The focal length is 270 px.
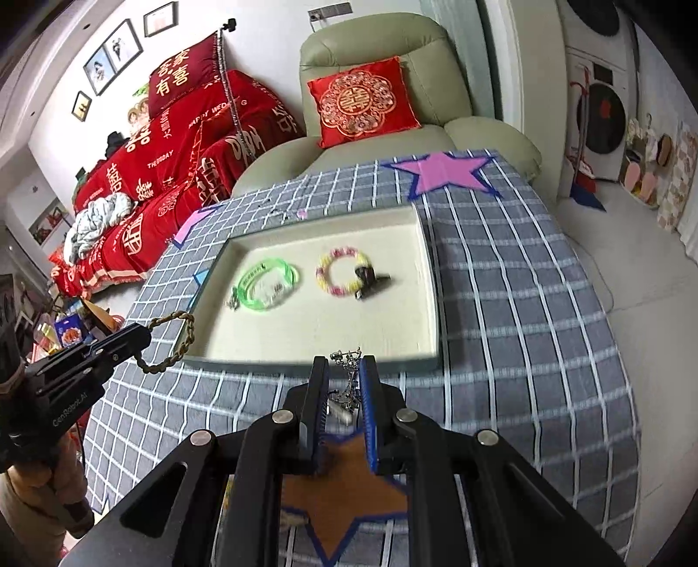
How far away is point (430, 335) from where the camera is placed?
229 mm

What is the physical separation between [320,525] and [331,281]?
255 mm

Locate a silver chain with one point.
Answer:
(347, 380)

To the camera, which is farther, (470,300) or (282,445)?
(470,300)

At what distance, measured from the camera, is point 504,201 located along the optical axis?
0.33 metres

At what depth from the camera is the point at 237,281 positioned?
0.37 metres

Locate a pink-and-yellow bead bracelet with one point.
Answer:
(343, 273)

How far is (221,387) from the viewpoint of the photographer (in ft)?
0.88

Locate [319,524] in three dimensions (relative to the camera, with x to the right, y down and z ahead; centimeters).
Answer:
(-1.8, 18.3, 15.9)

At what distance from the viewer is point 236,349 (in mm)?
292

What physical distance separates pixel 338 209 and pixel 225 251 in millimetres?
192

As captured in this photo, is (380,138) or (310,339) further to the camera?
(380,138)

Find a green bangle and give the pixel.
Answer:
(268,284)

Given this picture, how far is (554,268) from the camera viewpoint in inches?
9.45

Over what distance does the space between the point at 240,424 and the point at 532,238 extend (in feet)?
1.32

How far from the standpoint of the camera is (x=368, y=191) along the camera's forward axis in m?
0.43

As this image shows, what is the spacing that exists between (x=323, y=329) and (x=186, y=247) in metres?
0.42

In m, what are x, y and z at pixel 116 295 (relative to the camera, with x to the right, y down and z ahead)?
(-1.886, -0.018, 1.657)

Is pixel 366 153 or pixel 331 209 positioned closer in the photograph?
pixel 331 209

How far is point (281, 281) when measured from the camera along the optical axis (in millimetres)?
323
